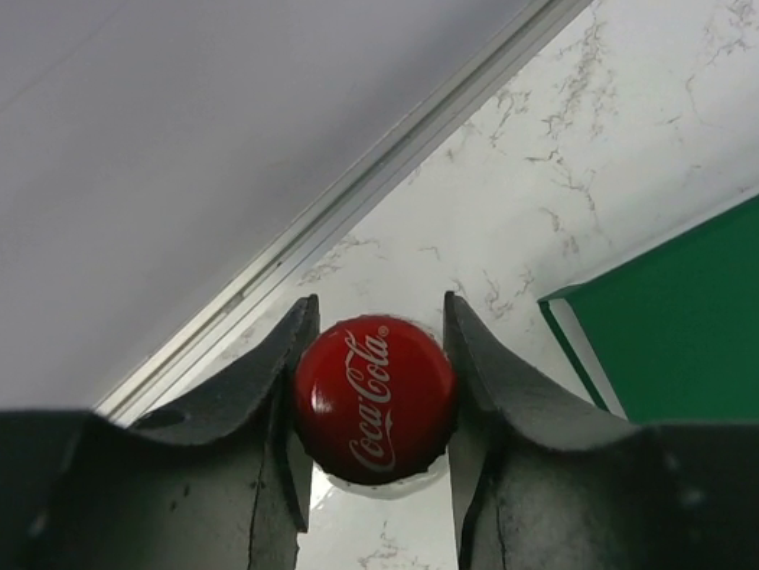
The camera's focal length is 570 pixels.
(1) How much is the width of the red cap?
Solution: 2.7 centimetres
(2) depth of the green folder
Solution: 29.6 centimetres
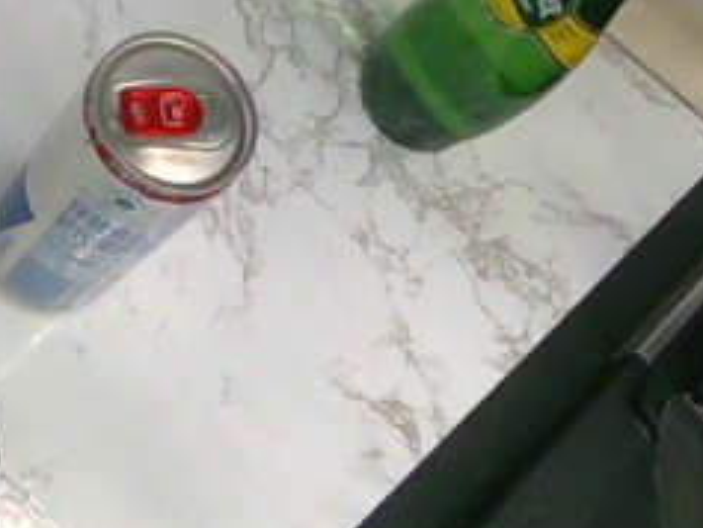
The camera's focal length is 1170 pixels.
(3) How much is the width of the can?
Solution: 4.8 centimetres
(4) depth of the can
Solution: 33.1 centimetres
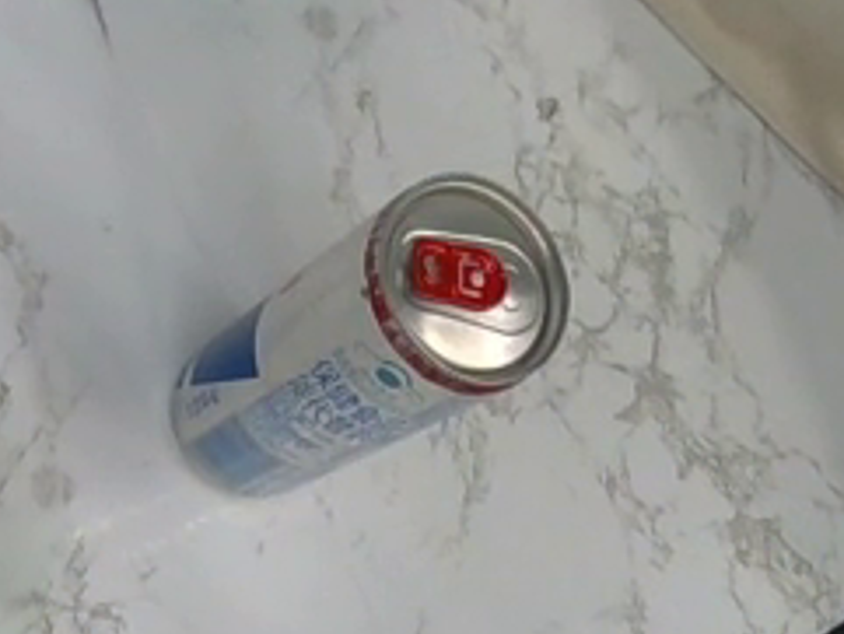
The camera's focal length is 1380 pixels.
(5) How much is the width of the slim shiny can?
Solution: 4.7 centimetres
(6) depth of the slim shiny can
Solution: 31.1 centimetres
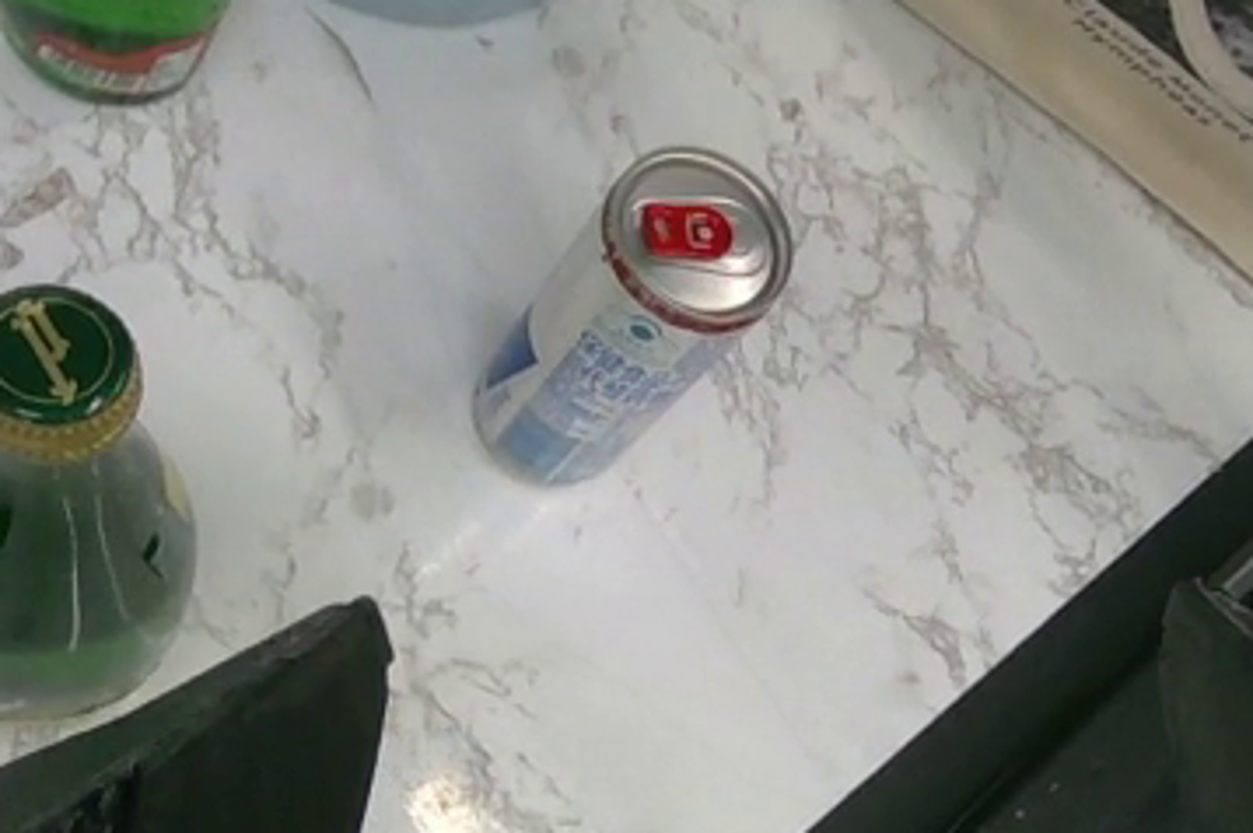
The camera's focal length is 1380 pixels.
(7) depth of the can
Solution: 34.6 centimetres
